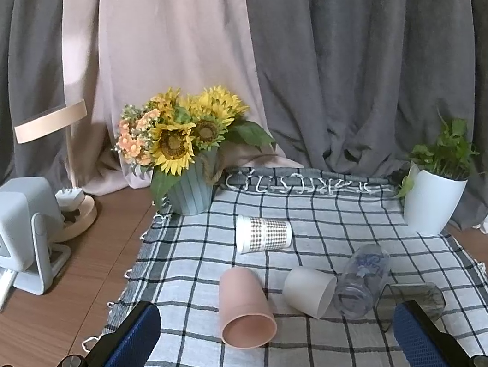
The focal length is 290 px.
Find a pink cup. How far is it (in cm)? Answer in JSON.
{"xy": [246, 308], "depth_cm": 33.3}
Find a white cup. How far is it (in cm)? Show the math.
Position in the image: (310, 290)
Edge pixels: (301, 312), (314, 269)
Size in the image = sqrt((314 - 301)**2 + (312 - 269)**2) = 45 px
Real size ~ 6.4 cm
Distance = focal length * real size / size in the image = 290 * 6.4 / 45 = 41.2 cm
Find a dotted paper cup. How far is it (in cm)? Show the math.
Position in the image: (264, 233)
Edge pixels: (235, 235), (291, 234)
Size in the image = sqrt((291 - 235)**2 + (235 - 234)**2) = 56 px
Real size ~ 10.0 cm
Distance = focal length * real size / size in the image = 290 * 10.0 / 56 = 51.8 cm
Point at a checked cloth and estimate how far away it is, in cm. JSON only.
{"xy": [303, 362], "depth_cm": 34.5}
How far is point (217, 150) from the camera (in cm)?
57.3
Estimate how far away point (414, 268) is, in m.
0.500
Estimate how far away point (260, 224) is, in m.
0.496
